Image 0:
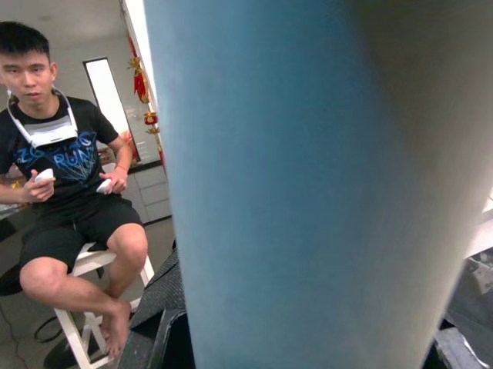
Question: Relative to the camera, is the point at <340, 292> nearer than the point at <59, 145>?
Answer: yes

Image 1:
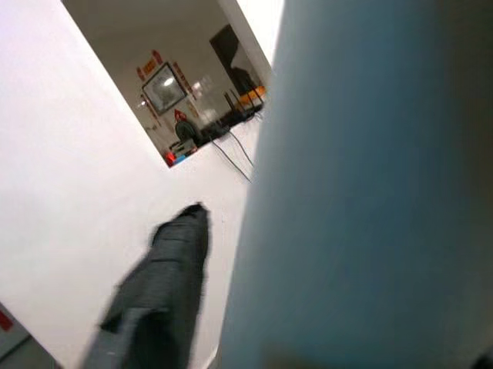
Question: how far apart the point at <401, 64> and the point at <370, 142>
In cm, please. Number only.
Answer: 1.3

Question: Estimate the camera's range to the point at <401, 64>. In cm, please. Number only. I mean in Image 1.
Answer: 4.8

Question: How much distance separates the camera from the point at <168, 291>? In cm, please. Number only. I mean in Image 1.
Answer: 6.5

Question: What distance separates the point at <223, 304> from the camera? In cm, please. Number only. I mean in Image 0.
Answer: 6.2

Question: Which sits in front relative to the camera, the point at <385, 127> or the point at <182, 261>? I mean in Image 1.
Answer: point at <385, 127>

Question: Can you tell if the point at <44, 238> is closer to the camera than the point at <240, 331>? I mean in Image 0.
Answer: no

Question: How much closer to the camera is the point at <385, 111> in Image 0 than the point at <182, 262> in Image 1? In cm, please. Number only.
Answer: 2.8

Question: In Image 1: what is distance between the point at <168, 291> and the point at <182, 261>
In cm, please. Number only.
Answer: 0.9

